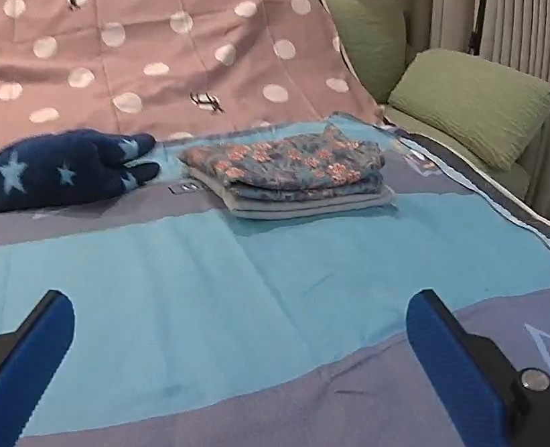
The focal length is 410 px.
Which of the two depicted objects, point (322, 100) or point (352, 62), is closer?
point (322, 100)

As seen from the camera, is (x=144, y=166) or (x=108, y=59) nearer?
(x=144, y=166)

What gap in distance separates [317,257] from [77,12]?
104.2 cm

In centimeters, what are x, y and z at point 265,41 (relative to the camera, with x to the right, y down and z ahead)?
(-2.2, -54.2, 114.8)

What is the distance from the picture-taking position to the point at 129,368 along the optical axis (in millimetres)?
291

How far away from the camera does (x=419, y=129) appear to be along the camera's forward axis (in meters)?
1.166

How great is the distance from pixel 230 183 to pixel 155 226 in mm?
103

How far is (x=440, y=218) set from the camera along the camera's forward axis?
558 millimetres

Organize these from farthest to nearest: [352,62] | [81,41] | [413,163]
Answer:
1. [352,62]
2. [81,41]
3. [413,163]

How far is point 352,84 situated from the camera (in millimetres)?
1182

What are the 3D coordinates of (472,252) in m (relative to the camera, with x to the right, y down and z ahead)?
(0.253, 0.043, 0.485)

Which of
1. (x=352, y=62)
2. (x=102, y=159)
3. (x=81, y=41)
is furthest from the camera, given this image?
(x=352, y=62)

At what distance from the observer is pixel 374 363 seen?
301 millimetres

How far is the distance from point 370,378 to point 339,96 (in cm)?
96.4

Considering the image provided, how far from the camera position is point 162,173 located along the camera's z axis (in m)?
0.655

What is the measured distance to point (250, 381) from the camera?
29.2cm

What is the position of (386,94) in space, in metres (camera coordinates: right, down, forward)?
(0.400, -0.447, 1.373)

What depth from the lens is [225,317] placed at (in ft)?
1.140

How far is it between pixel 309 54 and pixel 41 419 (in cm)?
118.6

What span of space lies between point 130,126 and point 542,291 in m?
0.841

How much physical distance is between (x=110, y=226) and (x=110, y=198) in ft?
0.259

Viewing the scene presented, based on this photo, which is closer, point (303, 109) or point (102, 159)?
point (102, 159)

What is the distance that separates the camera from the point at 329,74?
3.861 ft
